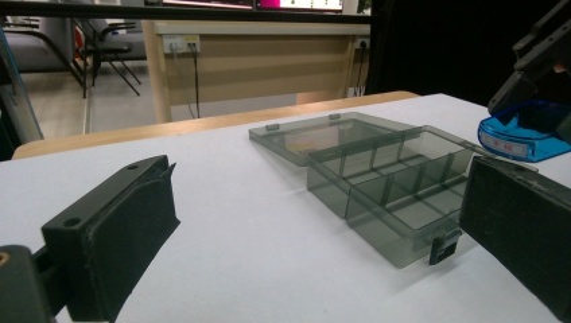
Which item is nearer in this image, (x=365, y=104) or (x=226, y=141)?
(x=226, y=141)

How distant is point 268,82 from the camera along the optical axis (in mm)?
1679

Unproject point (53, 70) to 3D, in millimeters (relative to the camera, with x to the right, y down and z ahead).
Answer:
(-2190, -859, 2730)

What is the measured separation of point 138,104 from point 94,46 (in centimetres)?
114.3

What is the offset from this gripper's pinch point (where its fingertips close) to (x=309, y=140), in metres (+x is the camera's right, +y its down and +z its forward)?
(0.023, -0.032, 0.302)

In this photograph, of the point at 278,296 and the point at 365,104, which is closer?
the point at 278,296

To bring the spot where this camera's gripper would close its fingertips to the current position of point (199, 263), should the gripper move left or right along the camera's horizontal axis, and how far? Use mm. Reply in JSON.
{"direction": "left", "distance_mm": 75}

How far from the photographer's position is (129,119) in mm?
2285

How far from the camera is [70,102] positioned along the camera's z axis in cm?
254.8

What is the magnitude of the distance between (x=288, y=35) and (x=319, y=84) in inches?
14.20

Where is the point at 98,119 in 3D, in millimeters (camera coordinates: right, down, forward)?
(-1454, -332, 2262)

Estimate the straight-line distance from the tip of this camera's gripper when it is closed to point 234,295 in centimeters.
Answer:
13.2

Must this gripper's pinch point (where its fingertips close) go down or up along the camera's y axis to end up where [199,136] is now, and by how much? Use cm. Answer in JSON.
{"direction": "up", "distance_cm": 3.7}

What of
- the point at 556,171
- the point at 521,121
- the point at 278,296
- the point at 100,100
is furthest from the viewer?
the point at 100,100

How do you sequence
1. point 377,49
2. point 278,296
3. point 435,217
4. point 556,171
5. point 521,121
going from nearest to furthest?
point 278,296, point 521,121, point 435,217, point 556,171, point 377,49

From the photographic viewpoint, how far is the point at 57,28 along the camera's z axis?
2720 millimetres

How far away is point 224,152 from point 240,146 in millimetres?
27

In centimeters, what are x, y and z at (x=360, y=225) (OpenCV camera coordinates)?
(6.5, 5.5, 25.3)

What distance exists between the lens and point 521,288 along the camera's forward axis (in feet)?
0.696

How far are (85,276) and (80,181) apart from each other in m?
0.307

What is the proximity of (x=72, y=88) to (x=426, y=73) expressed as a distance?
3.280 m

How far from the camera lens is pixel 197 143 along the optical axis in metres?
0.394

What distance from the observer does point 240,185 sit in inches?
12.40

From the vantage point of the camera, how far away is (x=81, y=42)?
3152 mm

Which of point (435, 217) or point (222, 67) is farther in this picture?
point (222, 67)

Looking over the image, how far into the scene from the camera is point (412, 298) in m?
0.202

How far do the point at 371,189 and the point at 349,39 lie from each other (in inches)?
66.38
